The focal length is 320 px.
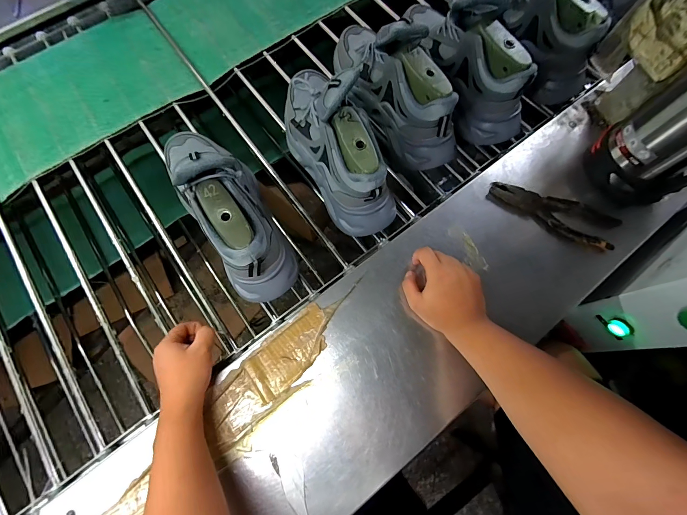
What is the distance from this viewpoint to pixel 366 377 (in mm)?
435

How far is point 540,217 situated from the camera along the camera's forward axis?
49.7 centimetres

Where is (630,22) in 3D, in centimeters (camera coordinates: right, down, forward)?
(38.4, -31.4, 42.9)

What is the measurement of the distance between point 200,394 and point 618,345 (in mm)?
663

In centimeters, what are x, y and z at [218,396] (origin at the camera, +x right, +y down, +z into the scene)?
(-16.6, 18.5, 42.7)

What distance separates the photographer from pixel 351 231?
1.686 ft

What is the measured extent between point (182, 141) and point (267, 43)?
326mm

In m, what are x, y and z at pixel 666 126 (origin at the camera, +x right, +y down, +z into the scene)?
(0.412, -0.167, 0.408)

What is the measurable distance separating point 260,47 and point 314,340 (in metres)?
0.61

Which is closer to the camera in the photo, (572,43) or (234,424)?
(234,424)

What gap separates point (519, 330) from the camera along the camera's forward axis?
0.45 metres

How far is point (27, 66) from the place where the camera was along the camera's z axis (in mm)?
672

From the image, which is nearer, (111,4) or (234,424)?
(234,424)

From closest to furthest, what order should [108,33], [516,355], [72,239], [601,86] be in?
1. [516,355]
2. [601,86]
3. [108,33]
4. [72,239]

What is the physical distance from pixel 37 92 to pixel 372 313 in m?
0.79

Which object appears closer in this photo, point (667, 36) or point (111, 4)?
point (667, 36)

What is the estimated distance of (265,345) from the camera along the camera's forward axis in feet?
1.47

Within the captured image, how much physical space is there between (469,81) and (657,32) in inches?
8.71

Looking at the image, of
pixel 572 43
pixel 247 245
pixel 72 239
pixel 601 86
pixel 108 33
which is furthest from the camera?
pixel 72 239

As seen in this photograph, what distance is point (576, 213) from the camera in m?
0.49

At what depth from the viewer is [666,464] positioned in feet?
0.64

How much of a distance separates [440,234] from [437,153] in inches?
5.48

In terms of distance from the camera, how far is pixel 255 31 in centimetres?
67.6
